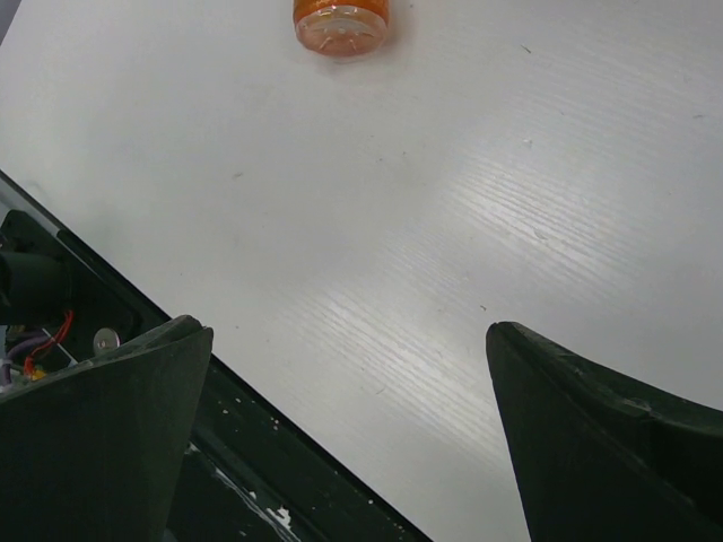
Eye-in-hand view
Prompt: Would you say the point at <612, 220> is behind the point at <119, 171>, depth-wise, from the camera's view? Return a boolean.
Response: false

Prompt: Distance of the point at <197, 143> from the lens?
Response: It's 16.0 inches away.

Prompt: How far does the camera sit from the black metal rail near <252, 440>?
Response: I'd estimate 14.4 inches.

Prompt: How far is the point at <684, 498> from where the picture was taken?
Response: I'd say 2.5 inches.

Prompt: Give an estimate of the distance between the point at <205, 139> and the black metal rail near <252, 440>.
Response: That's roughly 9.7 inches.

Prompt: Camera distance of the point at <23, 497>?
Response: 2.6 inches.

